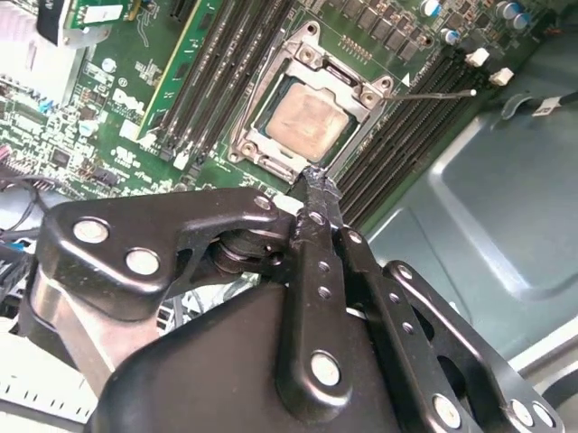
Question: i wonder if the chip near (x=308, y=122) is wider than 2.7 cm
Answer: yes

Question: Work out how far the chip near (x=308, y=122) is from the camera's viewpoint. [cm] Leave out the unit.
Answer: 22.7

